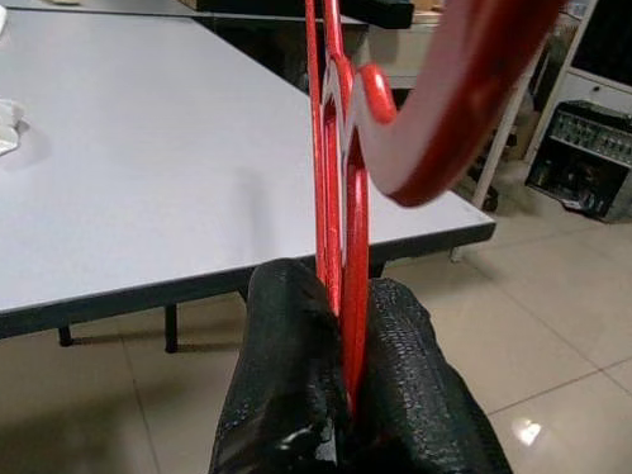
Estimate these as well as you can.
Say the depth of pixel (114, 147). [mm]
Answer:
399 mm
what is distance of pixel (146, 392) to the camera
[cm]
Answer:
102.0 cm
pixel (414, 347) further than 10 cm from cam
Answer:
no
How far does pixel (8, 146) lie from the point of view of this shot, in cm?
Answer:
36.6 cm
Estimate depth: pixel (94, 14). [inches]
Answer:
31.9 in
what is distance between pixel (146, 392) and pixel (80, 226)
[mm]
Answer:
813 mm
